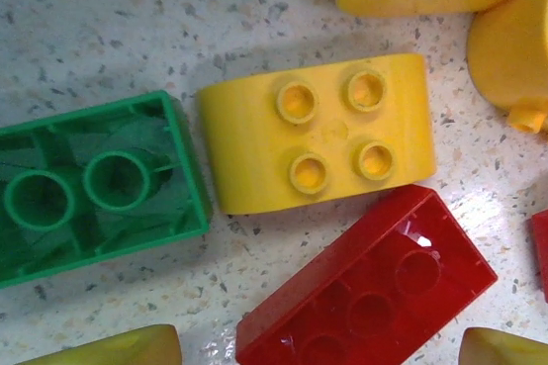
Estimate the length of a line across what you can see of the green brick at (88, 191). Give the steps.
True span: about 3.1 cm
Endpoints: (68, 113), (107, 259)
Span in the image = sqrt((107 - 68)^2 + (259 - 113)^2) = 151 px
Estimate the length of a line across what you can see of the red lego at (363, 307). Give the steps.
True span: about 3.6 cm
Endpoints: (318, 255), (407, 358)
Span in the image = sqrt((407 - 318)^2 + (358 - 255)^2) = 136 px
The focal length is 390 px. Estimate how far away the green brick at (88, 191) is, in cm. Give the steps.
Depth = focal length * true span / span in the image = 390 * 3.1 / 151 = 8.0 cm
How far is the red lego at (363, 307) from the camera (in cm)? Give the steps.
Depth = focal length * true span / span in the image = 390 * 3.6 / 136 = 10.3 cm
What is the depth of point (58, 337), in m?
0.107
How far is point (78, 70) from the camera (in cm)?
9.7
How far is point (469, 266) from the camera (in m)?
0.100
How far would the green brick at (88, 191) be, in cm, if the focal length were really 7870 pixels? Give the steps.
Depth = focal length * true span / span in the image = 7870 * 3.1 / 151 = 161.6 cm
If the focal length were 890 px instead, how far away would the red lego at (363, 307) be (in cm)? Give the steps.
Depth = focal length * true span / span in the image = 890 * 3.6 / 136 = 23.6 cm
